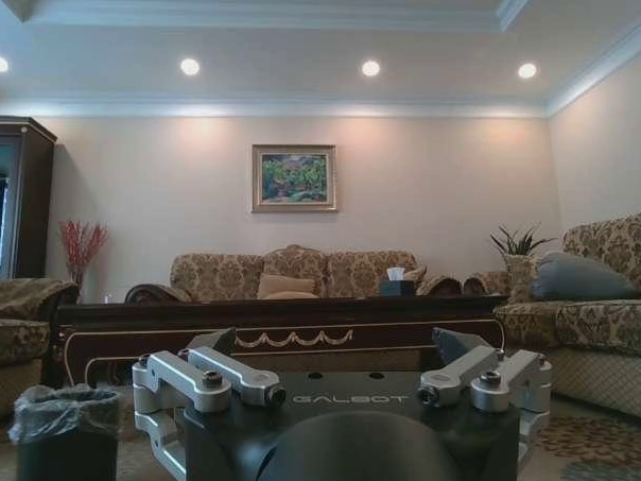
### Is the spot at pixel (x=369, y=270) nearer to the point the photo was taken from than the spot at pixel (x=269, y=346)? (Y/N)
N

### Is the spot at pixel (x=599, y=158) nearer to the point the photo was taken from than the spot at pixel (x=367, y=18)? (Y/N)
N

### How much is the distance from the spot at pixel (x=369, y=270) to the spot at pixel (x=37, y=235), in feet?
Around 9.3 ft.

